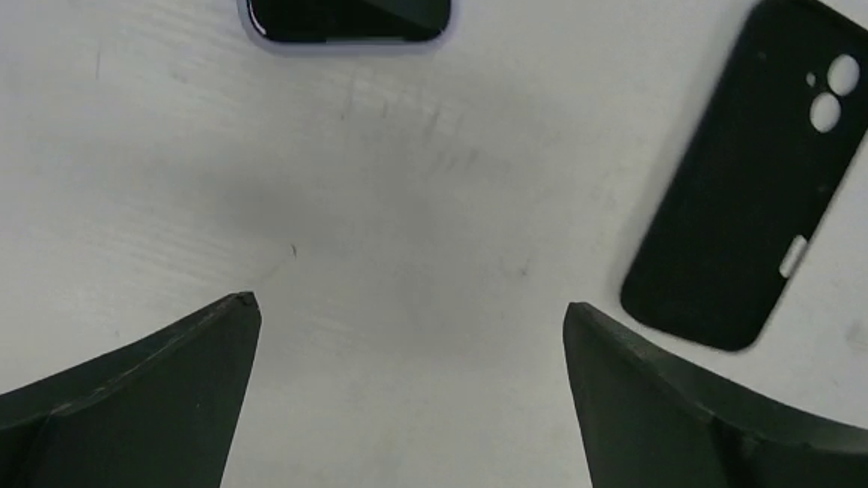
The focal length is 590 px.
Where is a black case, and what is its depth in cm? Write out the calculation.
Location: (760, 171)
Opposite edges: (677, 336), (838, 13)
Size in the image = √((838 − 677)² + (336 − 13)²) = 361 px
True size ≈ 15.2 cm
Distance = focal length × true size / size in the image = 590 × 15.2 / 361 = 24.8 cm
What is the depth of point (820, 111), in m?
0.256
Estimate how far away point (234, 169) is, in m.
0.215
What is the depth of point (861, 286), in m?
0.293
